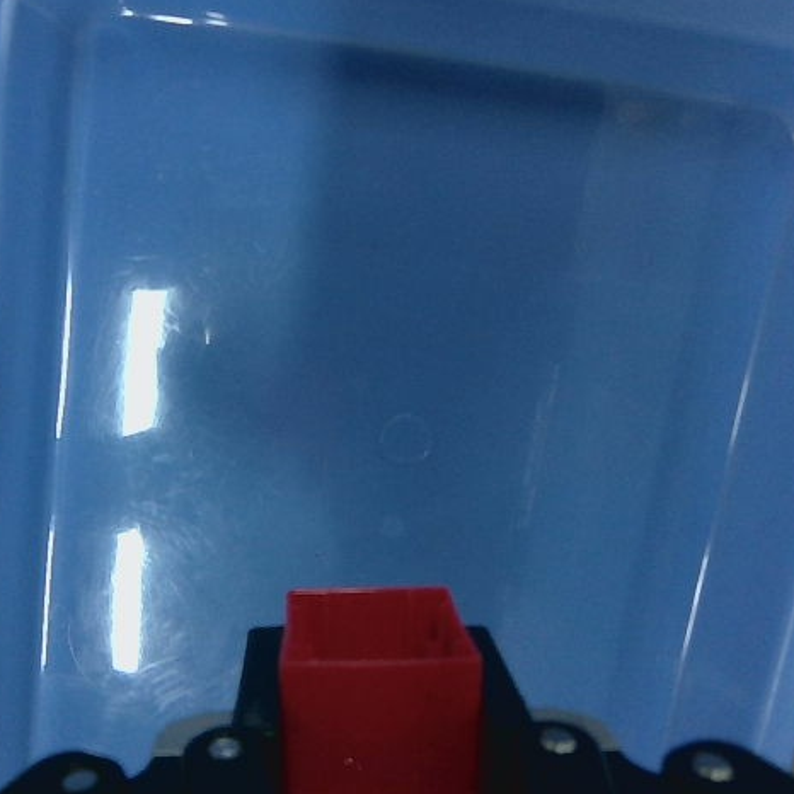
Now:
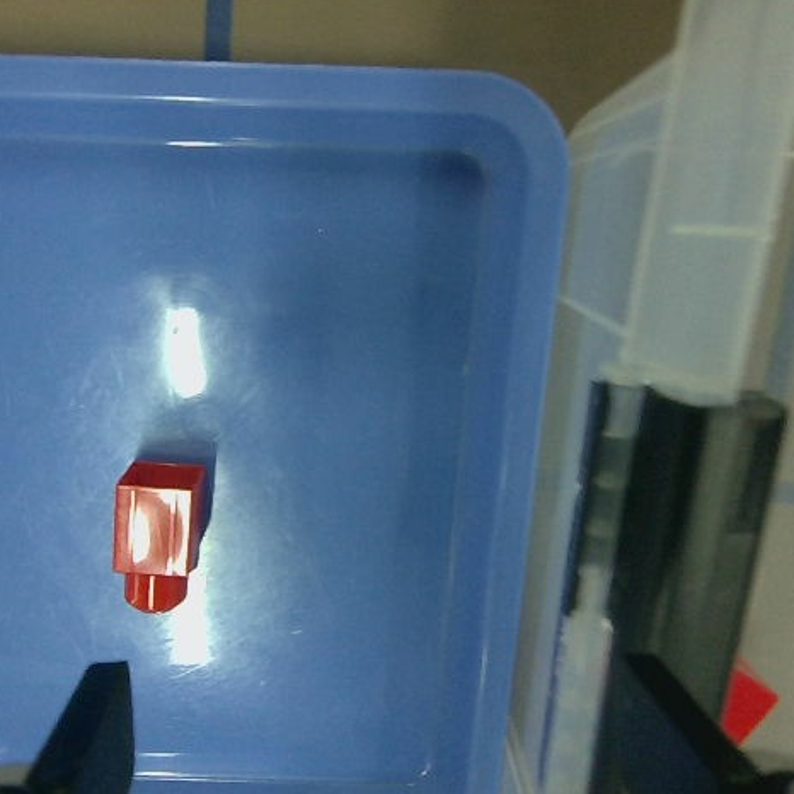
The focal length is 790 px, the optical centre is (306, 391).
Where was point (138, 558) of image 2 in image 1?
hidden
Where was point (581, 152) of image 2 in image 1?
out of view
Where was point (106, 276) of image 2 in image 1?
[296, 231]
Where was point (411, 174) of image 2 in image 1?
[714, 135]
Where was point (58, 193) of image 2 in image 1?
[247, 108]
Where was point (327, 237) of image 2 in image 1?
[595, 207]
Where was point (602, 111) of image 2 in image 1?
out of view
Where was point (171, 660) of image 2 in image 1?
hidden
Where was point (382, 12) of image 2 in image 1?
out of view
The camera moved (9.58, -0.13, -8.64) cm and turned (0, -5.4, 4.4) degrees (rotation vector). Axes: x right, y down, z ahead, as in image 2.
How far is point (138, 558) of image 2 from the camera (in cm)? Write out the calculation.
Same point in image 1: hidden, so can't triangulate
Depth ≈ 31.0 cm
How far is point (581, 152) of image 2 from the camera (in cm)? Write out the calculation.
Same point in image 1: out of view, so can't triangulate
Depth ≈ 30.2 cm
